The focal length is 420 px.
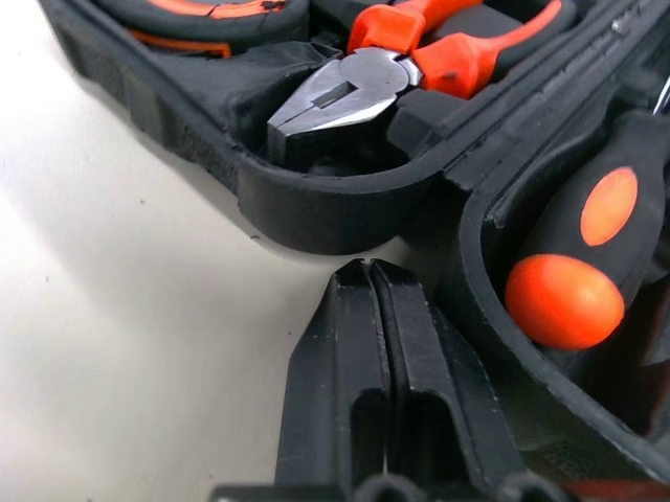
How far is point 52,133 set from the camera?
0.11 m

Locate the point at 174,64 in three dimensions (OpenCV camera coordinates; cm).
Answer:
(-3.9, -4.7, 10.1)

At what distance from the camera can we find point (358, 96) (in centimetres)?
9.7

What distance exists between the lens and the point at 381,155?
0.10 metres

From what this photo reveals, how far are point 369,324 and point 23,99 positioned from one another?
124 millimetres

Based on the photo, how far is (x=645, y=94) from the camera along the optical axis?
0.12 meters

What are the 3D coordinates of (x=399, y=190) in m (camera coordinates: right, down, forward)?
(0.013, -0.012, 0.080)

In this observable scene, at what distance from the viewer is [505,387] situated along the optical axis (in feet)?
0.22

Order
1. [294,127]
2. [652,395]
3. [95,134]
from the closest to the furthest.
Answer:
[652,395]
[294,127]
[95,134]

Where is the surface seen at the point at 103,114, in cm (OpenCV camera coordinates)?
(-6.7, -4.1, 12.0)

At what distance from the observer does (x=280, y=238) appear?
0.314 ft

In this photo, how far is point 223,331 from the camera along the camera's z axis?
0.292 ft

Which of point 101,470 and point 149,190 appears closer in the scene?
point 101,470

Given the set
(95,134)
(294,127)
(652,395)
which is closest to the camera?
(652,395)

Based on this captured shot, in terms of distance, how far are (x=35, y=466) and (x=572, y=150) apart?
129 mm

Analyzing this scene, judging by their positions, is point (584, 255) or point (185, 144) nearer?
point (584, 255)

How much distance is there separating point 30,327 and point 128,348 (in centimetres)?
2.0

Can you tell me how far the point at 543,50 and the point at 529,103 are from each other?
0.92 inches

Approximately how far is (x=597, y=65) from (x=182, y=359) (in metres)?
0.13

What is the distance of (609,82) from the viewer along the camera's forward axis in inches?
4.32

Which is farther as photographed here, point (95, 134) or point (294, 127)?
point (95, 134)

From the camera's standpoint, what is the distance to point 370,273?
85mm

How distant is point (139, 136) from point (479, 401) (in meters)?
0.11
